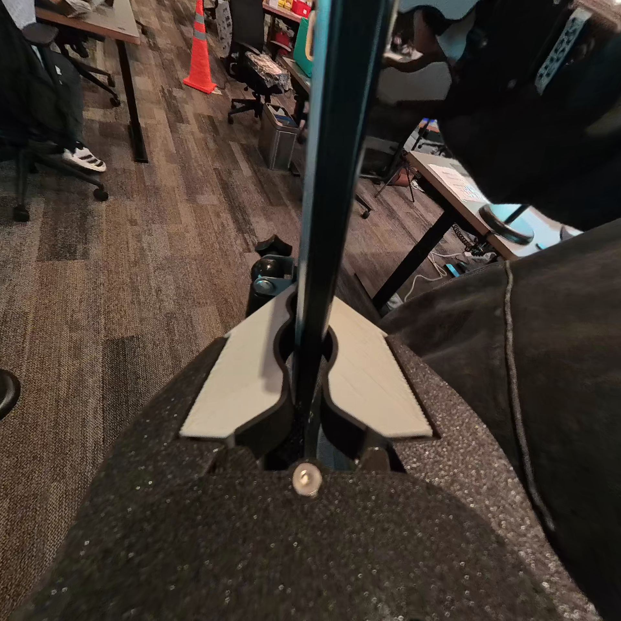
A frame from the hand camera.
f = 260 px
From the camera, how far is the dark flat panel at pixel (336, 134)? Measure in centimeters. About 4.5 centimeters
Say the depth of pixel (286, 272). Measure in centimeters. About 19.5 centimeters
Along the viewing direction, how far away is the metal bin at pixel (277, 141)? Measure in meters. About 2.270 meters
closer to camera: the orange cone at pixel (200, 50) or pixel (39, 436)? Pixel (39, 436)
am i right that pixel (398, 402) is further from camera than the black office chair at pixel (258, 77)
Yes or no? No
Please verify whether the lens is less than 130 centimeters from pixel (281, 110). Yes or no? No
